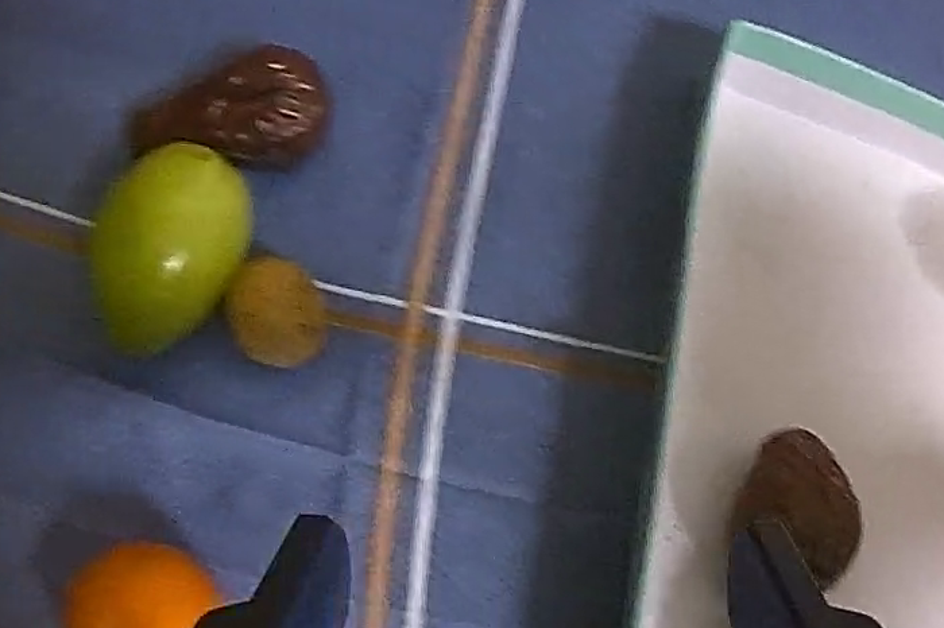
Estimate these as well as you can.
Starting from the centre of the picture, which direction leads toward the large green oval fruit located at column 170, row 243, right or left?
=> left
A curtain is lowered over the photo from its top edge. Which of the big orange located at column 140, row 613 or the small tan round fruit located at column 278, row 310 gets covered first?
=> the small tan round fruit
